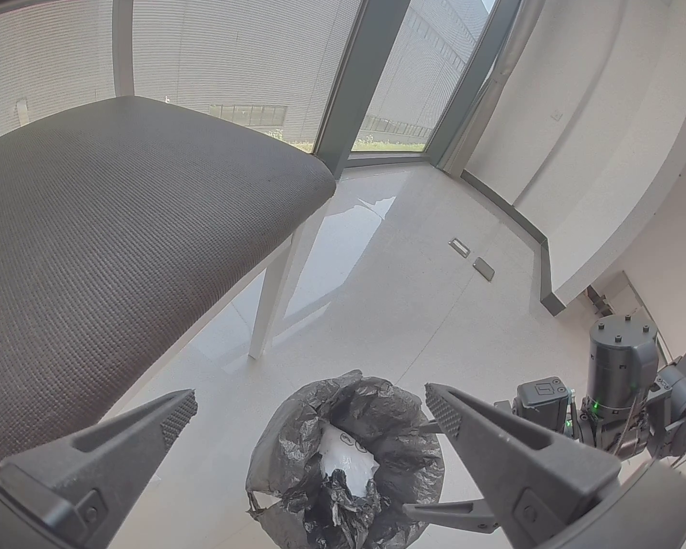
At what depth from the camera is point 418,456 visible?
295 mm

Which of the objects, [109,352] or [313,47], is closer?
[109,352]

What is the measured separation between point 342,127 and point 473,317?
3.236 ft

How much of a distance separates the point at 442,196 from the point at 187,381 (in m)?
1.839

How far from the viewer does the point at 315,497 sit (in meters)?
0.215

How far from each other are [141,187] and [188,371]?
1.479 feet

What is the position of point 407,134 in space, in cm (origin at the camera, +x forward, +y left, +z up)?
(178.9, -53.0, 108.1)

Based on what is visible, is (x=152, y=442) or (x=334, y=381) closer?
(x=152, y=442)

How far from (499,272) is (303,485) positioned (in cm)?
142.2

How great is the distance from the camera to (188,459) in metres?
0.329

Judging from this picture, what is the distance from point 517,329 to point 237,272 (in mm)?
1237

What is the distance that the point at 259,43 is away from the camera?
60.7cm

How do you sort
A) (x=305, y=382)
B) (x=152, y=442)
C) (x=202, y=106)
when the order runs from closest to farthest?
(x=152, y=442)
(x=305, y=382)
(x=202, y=106)

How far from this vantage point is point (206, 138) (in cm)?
18.2

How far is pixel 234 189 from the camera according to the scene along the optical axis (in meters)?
0.146

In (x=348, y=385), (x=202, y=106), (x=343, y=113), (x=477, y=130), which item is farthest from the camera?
(x=477, y=130)

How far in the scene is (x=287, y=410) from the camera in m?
0.270

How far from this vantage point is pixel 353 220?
1035 mm

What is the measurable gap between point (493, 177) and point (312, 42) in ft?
7.170

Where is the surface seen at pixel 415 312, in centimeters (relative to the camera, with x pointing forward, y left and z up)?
(81.5, -24.1, -12.4)

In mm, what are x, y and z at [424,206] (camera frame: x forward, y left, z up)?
(1445, -495, 400)

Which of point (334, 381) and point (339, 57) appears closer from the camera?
point (334, 381)

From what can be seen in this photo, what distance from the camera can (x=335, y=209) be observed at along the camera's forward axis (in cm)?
104.5
